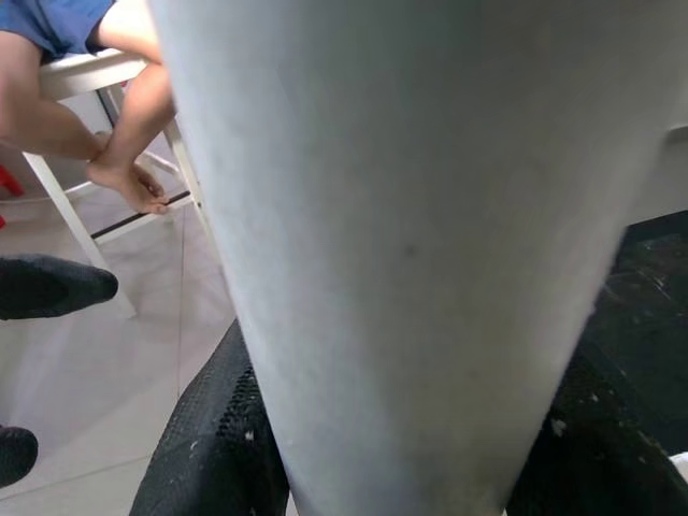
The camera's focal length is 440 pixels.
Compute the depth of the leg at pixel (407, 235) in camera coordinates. ~1.8 inches
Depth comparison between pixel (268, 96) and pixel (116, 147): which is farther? pixel (116, 147)
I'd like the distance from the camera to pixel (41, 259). ~7.9 inches
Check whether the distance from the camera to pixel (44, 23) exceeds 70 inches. no
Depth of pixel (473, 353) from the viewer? ~2.1 inches
